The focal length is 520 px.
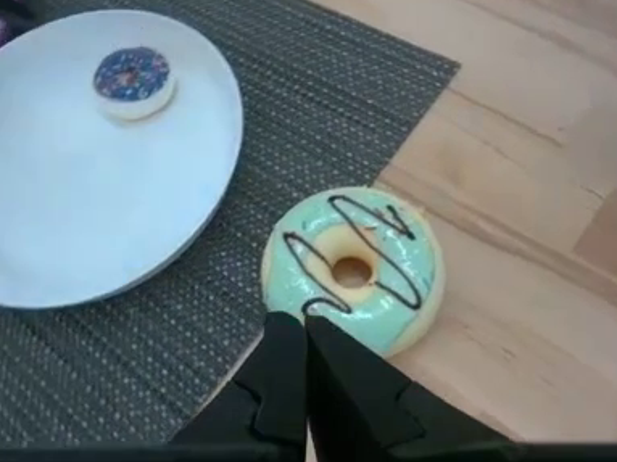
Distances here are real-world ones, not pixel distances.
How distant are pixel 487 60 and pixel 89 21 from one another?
0.244 metres

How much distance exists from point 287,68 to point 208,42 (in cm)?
5.0

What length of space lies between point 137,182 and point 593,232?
23.5 centimetres

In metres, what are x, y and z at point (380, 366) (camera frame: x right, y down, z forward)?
(0.011, 0.021, 0.081)

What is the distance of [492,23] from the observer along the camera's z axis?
32.6 centimetres

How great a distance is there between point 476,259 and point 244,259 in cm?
11.4

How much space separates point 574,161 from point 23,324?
11.77 inches

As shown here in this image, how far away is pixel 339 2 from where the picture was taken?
343 mm

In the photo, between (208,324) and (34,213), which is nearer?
(208,324)

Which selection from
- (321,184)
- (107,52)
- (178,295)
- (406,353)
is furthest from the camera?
(107,52)

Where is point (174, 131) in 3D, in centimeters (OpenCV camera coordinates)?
(-7.8, -5.8, 30.3)

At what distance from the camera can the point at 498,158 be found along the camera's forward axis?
287 mm

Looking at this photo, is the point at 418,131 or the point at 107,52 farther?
the point at 107,52

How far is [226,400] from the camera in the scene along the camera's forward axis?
0.068m

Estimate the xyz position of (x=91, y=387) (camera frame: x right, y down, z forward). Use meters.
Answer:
(-0.108, 0.077, 0.248)

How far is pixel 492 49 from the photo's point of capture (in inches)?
12.50

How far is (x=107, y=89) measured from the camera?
30.0 cm

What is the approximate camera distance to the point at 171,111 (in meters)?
0.308

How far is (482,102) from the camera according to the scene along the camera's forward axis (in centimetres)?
30.2

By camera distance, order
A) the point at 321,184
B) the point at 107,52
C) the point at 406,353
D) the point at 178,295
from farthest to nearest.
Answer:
the point at 107,52 > the point at 321,184 > the point at 178,295 > the point at 406,353

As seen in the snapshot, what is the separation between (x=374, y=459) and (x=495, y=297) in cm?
20.8

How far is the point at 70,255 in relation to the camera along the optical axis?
27.6cm

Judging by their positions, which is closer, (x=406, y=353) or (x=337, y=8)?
(x=406, y=353)
